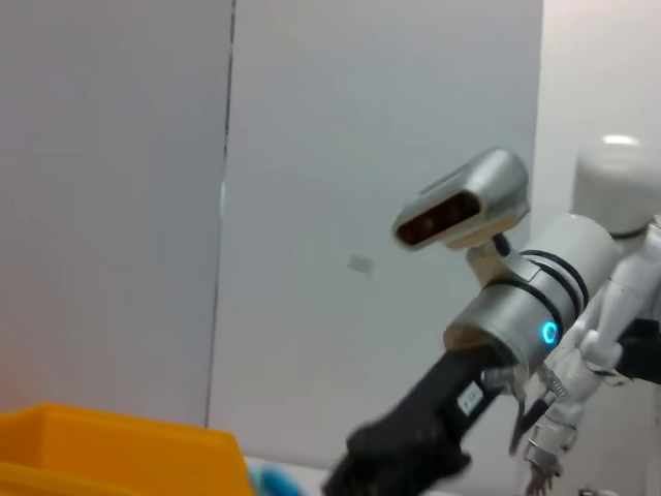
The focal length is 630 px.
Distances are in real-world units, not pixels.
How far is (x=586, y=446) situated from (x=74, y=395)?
82.10 inches

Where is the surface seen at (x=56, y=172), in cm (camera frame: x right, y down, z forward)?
(-23.4, -6.9, 55.7)

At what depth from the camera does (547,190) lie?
2.252 metres

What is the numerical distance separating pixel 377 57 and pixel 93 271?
16.95 inches

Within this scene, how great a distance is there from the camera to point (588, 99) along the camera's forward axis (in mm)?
2218

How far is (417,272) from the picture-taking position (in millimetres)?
770

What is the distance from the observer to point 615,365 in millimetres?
1713

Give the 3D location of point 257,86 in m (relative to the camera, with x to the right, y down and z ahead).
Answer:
(-0.088, -0.218, 0.835)

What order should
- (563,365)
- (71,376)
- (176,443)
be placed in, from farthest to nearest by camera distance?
(563,365) > (71,376) > (176,443)

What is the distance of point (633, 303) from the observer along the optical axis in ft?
5.511

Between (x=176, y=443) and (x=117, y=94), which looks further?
(x=117, y=94)

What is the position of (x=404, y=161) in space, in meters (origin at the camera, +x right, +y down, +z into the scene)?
(0.099, -0.111, 0.779)

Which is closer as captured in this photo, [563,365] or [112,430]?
[112,430]

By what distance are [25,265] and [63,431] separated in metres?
0.144

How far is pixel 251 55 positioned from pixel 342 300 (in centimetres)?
34.6

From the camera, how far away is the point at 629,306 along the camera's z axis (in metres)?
1.683

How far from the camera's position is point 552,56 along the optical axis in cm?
225.4

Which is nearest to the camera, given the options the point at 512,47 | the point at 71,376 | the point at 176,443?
the point at 176,443

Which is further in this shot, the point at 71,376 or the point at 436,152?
the point at 436,152

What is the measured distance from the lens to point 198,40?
2.515 feet

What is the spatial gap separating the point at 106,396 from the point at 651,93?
2140 mm

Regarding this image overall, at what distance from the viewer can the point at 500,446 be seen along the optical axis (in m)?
0.740

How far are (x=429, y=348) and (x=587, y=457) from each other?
178.3 cm
